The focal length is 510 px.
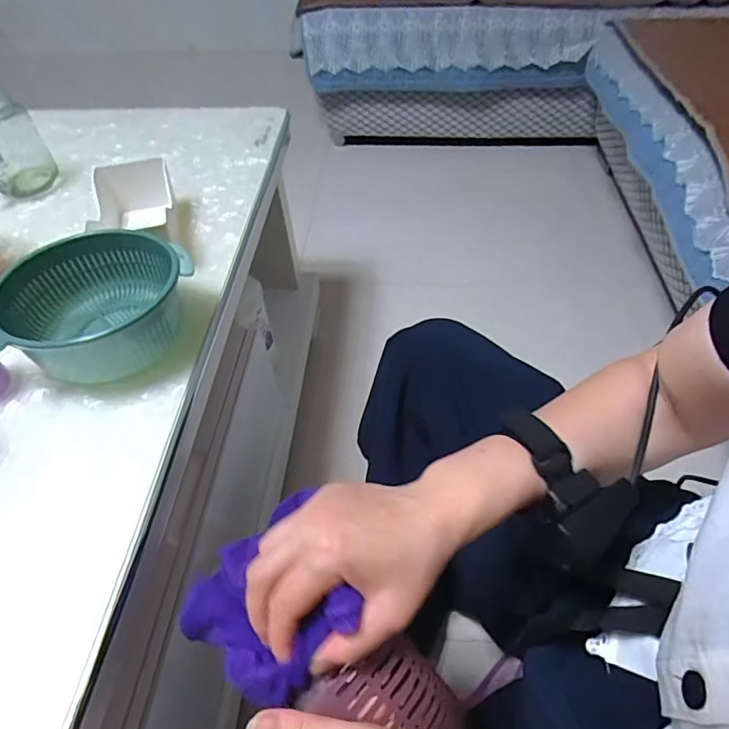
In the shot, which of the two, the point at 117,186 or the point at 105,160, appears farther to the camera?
the point at 105,160

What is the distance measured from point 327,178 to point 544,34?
728 mm

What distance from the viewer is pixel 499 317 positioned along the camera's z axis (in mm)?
1312

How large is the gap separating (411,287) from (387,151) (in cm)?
65.1

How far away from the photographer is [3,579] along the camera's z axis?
387mm

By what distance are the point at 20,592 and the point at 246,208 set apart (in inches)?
19.48

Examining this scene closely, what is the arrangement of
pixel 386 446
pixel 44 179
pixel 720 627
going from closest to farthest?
pixel 720 627, pixel 386 446, pixel 44 179

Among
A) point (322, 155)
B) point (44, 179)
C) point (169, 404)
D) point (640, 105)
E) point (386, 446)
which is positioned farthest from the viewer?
point (322, 155)

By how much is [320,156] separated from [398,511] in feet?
5.331

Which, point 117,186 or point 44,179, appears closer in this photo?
point 117,186

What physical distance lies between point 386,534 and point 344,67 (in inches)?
61.45

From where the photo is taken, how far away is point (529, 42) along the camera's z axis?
1.327 m

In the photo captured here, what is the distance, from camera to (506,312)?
4.308 ft

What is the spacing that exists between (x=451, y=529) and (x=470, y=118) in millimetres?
1554

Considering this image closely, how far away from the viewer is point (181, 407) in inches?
18.94

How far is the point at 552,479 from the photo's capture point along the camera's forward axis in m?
0.322

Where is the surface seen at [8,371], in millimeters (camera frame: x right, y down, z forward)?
(-337, 8, 498)

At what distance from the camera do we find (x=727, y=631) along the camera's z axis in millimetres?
204

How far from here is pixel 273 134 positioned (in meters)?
0.812

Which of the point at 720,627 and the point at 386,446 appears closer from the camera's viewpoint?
the point at 720,627

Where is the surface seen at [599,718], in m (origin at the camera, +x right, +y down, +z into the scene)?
(0.151, 0.226, 0.311)

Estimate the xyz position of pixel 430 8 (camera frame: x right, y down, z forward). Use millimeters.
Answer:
(177, -936, 1366)

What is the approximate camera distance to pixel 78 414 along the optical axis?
469 mm
